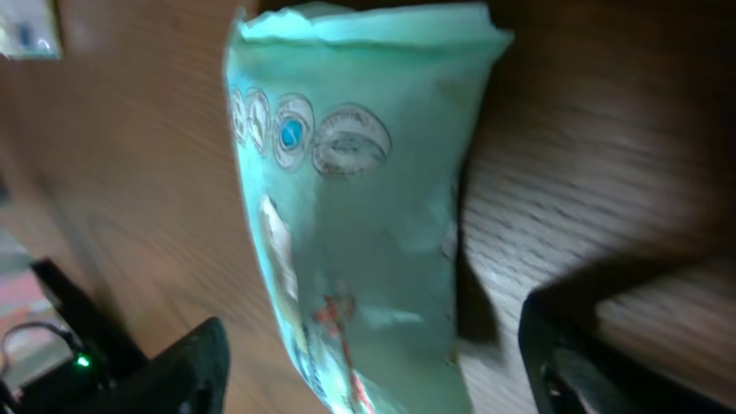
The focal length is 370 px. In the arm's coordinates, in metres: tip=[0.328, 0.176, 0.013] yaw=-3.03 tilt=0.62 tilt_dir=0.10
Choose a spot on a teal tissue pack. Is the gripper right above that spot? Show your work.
Teal tissue pack: pixel (357, 84)
Where the gripper would land: (363, 342)
Gap right in the image ≈ 0.000 m
Gap up in the image ≈ 0.063 m
Image right, in the arm's axes = (cos(yaw), sin(yaw)) = (cos(-3.03), sin(-3.03)) = (-0.994, -0.111)
Image up, in the arm's axes = (-sin(yaw), cos(yaw)) = (0.111, -0.994)
Move = gap right × image right + gap up × image up = 0.000 × (-0.994, -0.111) + 0.063 × (0.111, -0.994) = (0.007, -0.063) m
Goal = tip + move = (0.328, 0.176) + (0.007, -0.063) = (0.335, 0.113) m
Distance to move = √(0.007² + (-0.063)²) = 0.063 m
Lined up (within 0.02 m)? 0.063 ≥ 0.02, so no
